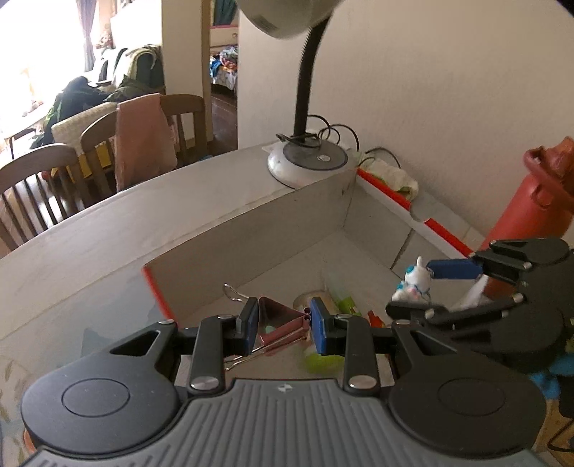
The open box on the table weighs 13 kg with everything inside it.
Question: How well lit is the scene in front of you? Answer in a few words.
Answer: Brightly and evenly lit.

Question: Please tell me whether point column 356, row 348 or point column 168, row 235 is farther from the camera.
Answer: Point column 168, row 235.

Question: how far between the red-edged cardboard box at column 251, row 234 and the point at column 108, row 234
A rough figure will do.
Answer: 258 mm.

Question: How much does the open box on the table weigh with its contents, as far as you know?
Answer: It weighs 13 kg with its contents.

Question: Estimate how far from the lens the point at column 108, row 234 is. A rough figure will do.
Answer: 359 mm.

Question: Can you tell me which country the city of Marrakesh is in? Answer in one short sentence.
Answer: Marrakesh is in Morocco.

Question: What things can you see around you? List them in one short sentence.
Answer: I can see a white table, an open box with red edges holding several items, a lamp-like stand with a black pole, wooden chairs, and black grippers.

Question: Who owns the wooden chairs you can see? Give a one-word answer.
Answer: Unknown.

